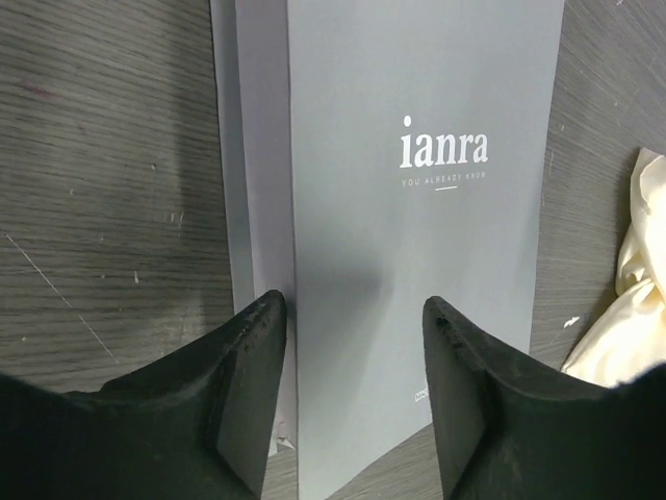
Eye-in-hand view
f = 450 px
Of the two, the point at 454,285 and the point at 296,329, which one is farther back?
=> point at 454,285
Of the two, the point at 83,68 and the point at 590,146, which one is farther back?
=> point at 590,146
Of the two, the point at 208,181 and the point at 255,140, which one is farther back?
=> point at 208,181
